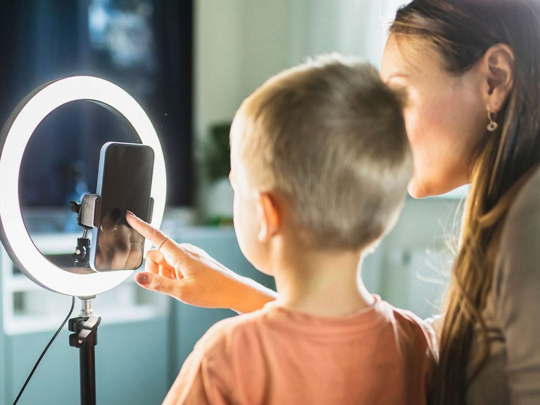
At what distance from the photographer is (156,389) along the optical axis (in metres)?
2.29

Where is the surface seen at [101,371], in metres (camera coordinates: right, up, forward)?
(-0.64, -0.64, 2.16)

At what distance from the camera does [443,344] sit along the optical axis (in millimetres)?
684

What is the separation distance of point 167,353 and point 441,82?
1.85 m

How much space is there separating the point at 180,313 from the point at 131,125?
1651 millimetres

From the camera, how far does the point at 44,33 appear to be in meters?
2.30

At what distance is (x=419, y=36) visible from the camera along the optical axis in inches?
30.4

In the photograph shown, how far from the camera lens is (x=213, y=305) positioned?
0.87 m

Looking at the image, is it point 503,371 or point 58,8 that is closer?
point 503,371

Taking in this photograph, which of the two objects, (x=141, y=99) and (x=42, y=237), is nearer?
(x=42, y=237)

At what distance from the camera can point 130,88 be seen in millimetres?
2583

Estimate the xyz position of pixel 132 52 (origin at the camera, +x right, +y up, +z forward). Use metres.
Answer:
(-0.63, 0.69, 2.61)

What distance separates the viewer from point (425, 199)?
2.47 metres

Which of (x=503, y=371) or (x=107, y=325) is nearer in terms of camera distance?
(x=503, y=371)

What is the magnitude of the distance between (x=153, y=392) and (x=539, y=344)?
6.43ft

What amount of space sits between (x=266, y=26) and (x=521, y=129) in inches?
95.7

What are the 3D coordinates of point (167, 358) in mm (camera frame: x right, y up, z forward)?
(-418, -636, 2326)

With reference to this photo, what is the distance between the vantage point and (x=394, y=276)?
8.27ft

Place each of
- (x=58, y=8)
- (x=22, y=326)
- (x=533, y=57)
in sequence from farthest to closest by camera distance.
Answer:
(x=58, y=8), (x=22, y=326), (x=533, y=57)

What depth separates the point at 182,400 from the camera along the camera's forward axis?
56 centimetres

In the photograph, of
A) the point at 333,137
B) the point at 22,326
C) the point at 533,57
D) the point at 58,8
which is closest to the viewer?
the point at 333,137

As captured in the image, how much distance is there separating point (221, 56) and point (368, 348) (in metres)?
2.56

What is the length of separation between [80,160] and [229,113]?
0.88m
